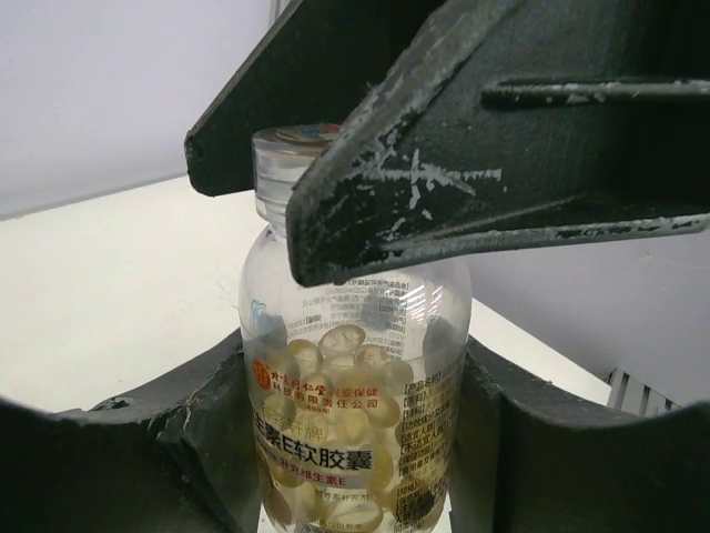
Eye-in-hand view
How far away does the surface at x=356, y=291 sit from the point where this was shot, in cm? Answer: 8.0
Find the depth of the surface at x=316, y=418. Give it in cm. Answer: 8.3
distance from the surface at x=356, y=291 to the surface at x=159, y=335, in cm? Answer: 44.4
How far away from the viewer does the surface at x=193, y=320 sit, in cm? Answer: 49.3
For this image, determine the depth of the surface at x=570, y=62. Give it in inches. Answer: 2.6
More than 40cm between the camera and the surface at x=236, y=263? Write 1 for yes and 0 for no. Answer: 1
